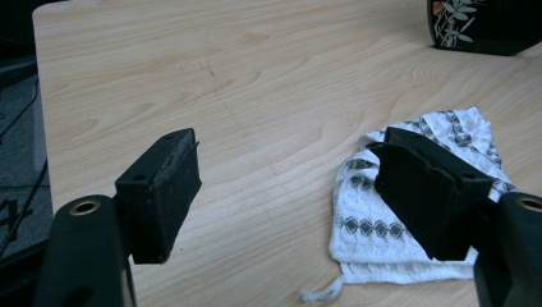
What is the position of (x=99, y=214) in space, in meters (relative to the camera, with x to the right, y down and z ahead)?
(-0.041, 0.015, 0.066)

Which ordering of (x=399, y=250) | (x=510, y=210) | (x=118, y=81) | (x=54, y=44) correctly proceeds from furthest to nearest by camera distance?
(x=54, y=44), (x=118, y=81), (x=399, y=250), (x=510, y=210)

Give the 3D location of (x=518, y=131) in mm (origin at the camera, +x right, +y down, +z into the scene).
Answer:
(249, -23, 277)

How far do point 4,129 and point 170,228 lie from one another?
54.79 inches

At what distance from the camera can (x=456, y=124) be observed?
0.798 feet

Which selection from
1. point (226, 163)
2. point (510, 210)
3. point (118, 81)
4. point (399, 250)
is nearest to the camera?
point (510, 210)

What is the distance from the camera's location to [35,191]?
3.018 ft

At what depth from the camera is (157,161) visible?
0.264 ft

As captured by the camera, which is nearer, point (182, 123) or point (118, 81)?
point (182, 123)

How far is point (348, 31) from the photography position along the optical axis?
374mm

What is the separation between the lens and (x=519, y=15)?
0.329m

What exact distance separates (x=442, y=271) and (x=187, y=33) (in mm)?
352

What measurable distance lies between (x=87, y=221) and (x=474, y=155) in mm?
270

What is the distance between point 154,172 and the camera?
75mm

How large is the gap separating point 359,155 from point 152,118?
18.4 cm

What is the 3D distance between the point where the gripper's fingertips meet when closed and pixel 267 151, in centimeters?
13.1

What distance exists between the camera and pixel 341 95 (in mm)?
292

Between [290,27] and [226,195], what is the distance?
0.262m

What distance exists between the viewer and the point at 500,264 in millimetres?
63

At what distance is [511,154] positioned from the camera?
0.257 metres

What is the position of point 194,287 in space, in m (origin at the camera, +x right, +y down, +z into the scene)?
(-0.047, 0.082, 0.170)

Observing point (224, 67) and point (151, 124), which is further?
point (224, 67)

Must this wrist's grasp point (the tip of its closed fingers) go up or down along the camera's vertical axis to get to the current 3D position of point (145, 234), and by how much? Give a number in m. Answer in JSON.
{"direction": "down", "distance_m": 0.027}

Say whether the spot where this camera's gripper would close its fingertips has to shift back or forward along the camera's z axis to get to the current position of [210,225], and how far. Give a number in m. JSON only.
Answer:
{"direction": "forward", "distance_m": 0.087}

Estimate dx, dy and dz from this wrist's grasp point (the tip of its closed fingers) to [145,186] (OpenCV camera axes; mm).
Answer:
(-36, 13, -38)

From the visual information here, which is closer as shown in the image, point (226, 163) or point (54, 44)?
point (226, 163)

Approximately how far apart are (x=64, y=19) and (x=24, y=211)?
83.0 centimetres
